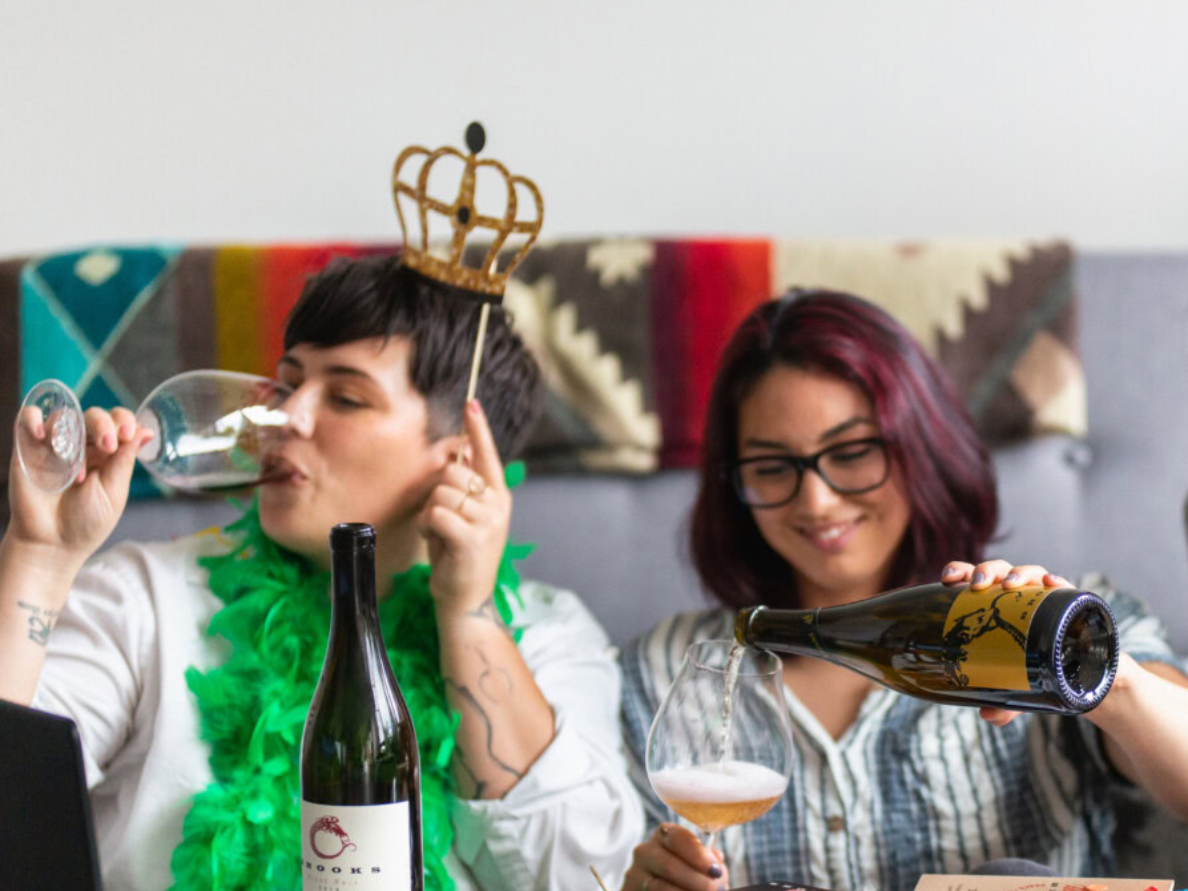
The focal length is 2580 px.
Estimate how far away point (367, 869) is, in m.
1.72
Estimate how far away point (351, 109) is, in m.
3.14
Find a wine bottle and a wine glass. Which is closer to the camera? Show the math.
Wine bottle: at (361, 782), depth ≈ 178.1 cm
Wine glass: at (173, 426), depth ≈ 215.6 cm
Depths: 178.1 < 215.6
Answer: wine bottle
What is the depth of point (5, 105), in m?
3.11
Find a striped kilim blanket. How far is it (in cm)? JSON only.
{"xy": [554, 299], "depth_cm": 279.1}
